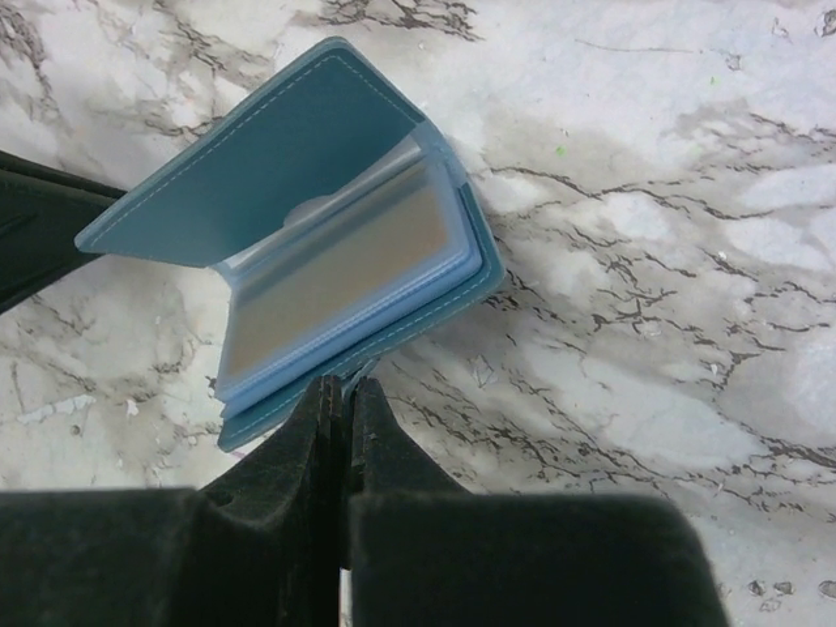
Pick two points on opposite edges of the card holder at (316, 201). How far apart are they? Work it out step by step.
Real span ≈ 7.5 cm
Edges: (215, 128), (378, 356)
Span in pixels = √((378 − 215)² + (356 − 128)²) = 280 px
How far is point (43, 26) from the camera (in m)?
0.27
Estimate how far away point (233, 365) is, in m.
0.18
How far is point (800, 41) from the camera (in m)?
0.17
